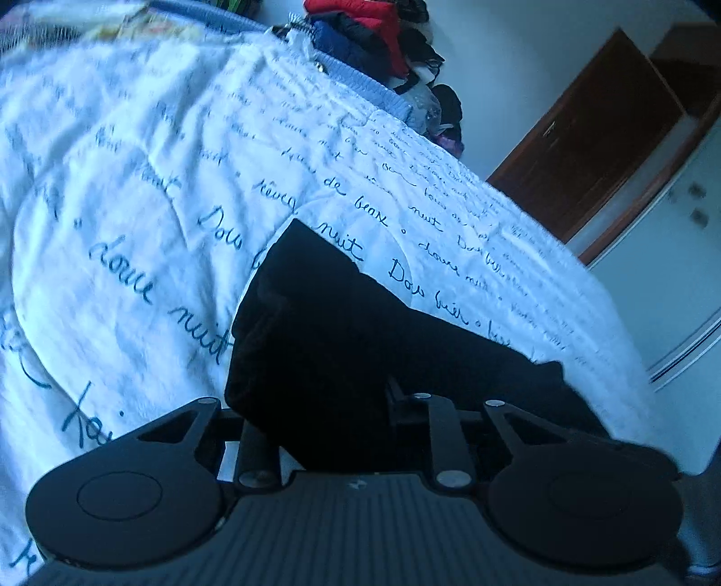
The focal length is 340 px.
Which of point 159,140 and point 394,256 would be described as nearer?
point 159,140

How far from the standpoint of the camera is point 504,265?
0.41m

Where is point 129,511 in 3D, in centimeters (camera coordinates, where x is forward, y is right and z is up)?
(4.2, -4.2, -3.8)

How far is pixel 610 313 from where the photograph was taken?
0.67 metres

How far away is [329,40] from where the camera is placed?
1.31 meters

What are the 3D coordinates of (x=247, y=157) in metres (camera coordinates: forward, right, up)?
(0.251, -0.091, 0.121)

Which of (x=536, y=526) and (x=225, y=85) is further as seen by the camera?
(x=225, y=85)

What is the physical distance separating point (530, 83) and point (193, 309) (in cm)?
266.5

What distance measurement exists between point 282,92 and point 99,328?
1.404ft

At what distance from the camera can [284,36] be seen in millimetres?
715

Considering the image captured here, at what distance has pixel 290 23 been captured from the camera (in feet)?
4.20

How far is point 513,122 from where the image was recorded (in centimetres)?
203.8

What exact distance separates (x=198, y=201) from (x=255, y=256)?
56mm

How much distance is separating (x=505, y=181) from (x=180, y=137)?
2577 millimetres

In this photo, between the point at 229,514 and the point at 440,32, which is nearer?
the point at 229,514

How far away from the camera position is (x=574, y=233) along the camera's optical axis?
233.4 cm

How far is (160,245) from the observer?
0.508ft

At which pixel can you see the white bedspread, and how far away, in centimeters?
(134, 189), 16.4 centimeters
